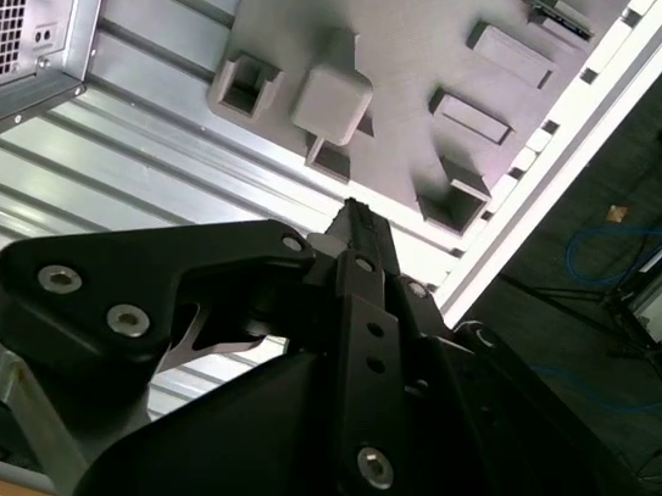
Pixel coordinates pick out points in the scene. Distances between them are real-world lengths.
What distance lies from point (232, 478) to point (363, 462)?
0.058ft

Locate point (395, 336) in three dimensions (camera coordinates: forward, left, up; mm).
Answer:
(98, -13, -18)

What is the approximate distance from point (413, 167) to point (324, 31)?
114mm

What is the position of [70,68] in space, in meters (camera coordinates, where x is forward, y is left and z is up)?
(0.328, 0.178, 0.122)

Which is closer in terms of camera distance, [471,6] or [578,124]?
[471,6]

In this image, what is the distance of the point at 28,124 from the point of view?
35.9 cm

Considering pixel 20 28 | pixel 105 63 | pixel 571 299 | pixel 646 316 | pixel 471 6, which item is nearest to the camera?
pixel 20 28

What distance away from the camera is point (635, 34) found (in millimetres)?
318

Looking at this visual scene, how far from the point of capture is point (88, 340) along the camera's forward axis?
0.069 m

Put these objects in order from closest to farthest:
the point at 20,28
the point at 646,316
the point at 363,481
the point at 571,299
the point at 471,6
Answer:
1. the point at 363,481
2. the point at 20,28
3. the point at 471,6
4. the point at 646,316
5. the point at 571,299

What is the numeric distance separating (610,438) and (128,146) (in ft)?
6.320

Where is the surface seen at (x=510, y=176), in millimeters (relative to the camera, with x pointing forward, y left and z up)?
(371, -137, 55)

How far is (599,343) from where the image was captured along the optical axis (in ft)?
4.855

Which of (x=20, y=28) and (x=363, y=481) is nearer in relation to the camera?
(x=363, y=481)

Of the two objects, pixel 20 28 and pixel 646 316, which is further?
pixel 646 316

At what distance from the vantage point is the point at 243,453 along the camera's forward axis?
66mm

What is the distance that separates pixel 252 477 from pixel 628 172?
139.7 cm

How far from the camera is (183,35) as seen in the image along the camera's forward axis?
32.6 cm

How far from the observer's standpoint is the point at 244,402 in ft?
0.243

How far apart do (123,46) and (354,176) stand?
183 mm

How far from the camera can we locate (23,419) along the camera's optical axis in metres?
0.076

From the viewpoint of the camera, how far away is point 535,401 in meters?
0.104

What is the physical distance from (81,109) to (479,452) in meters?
0.371
